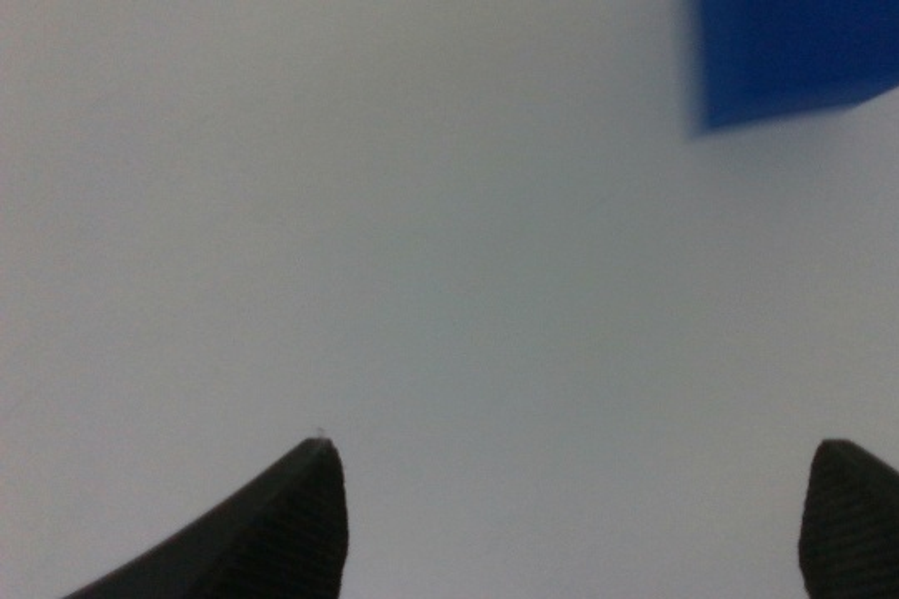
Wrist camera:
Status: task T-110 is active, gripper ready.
Work out how far the blue cube at pixel (806, 60) is from the camera's viewpoint. No need to be exact. Answer: Approximately 19 cm
Move the end effector until it points at the blue cube at pixel (806, 60) — how far in each direction, sideways and vertical? No need to be exact. Answer: Right by 6 cm, then up by 6 cm
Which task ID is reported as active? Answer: T-110
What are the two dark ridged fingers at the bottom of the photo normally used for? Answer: They are normally used for gripping and holding objects.
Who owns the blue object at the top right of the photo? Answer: Can't tell from the photo.
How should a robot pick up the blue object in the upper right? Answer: Line up with its flat sides and close on it gently so it doesn't slip.
